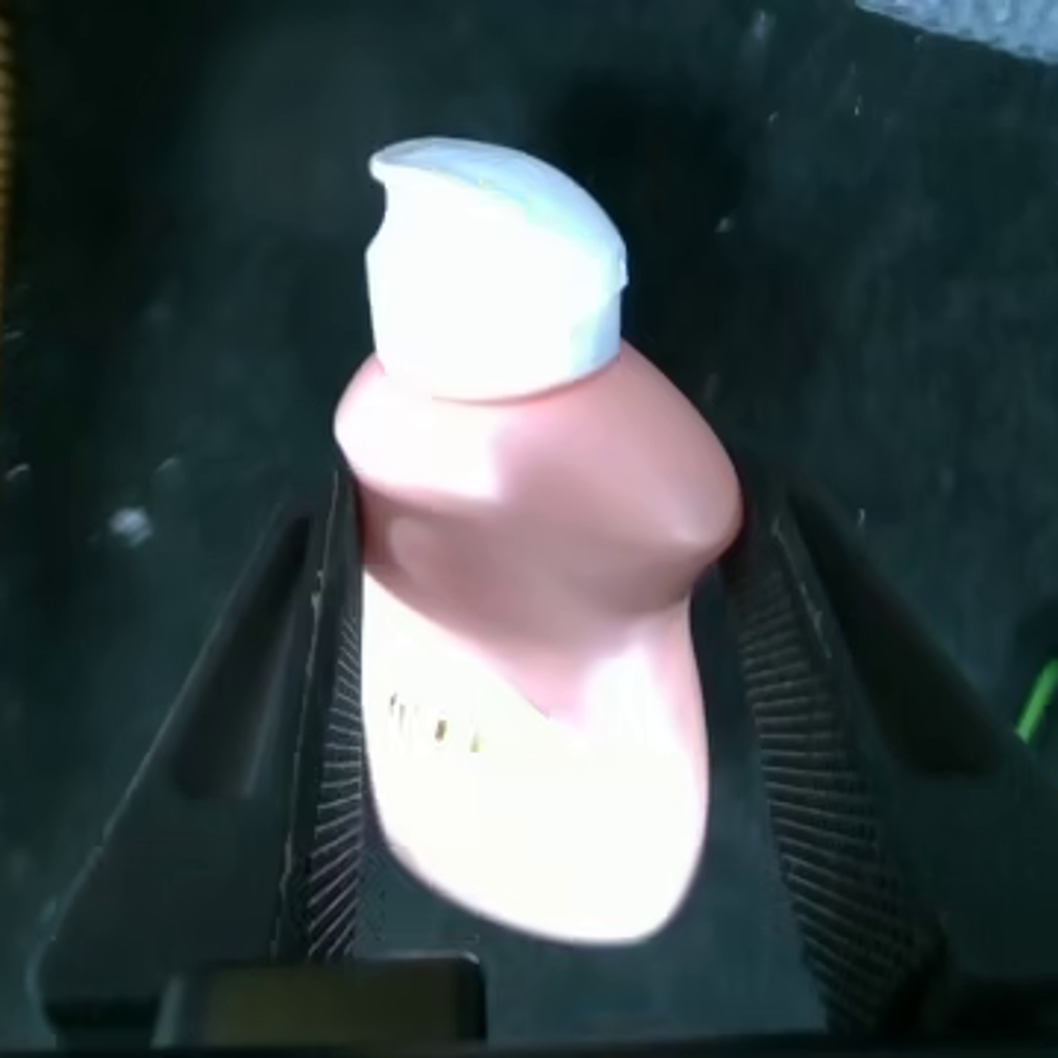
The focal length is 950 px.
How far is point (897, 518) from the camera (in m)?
0.140
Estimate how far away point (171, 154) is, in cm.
13.6
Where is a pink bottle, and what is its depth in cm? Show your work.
Position in the image: (542, 468)
Endpoints: (362, 523), (710, 563)
Apparent span = sqrt((710 - 362)^2 + (563 - 523)^2) = 350 px
Actual span ≈ 4.0 cm
Distance = focal length * actual span / apparent span = 950 * 4.0 / 350 = 10.9 cm
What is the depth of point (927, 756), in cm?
7.7
